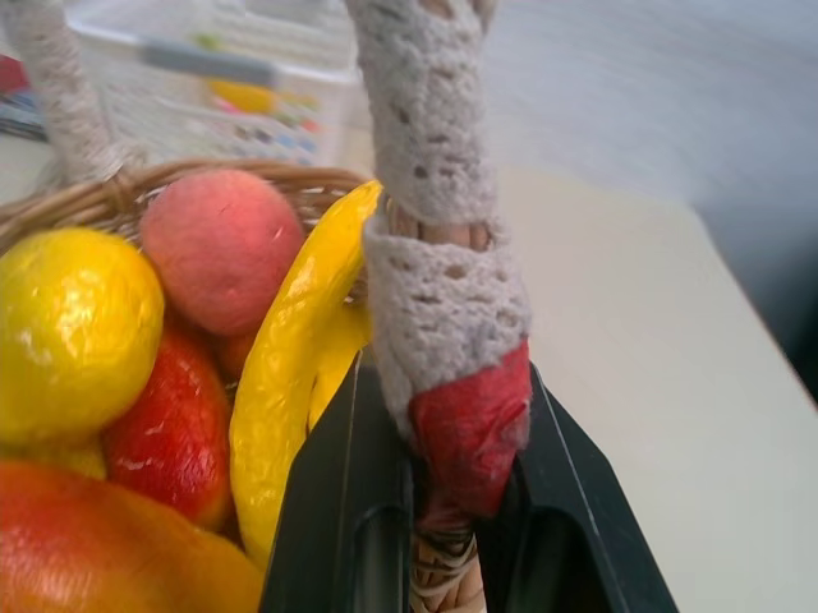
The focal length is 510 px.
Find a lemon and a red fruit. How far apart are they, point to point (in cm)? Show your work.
Lemon: pixel (81, 294), depth ≈ 14.8 cm
Red fruit: pixel (166, 447), depth ≈ 16.8 cm
Difference in the image plane ≈ 5.3 cm
Depth difference = 16.8 − 14.8 = 2.0 cm
Distance = √(difference in the image plane² + depth difference²) = √(5.3² + 2.0²) = 5.7 cm
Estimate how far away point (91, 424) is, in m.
0.154
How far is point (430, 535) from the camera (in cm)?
7.3
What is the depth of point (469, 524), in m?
0.069
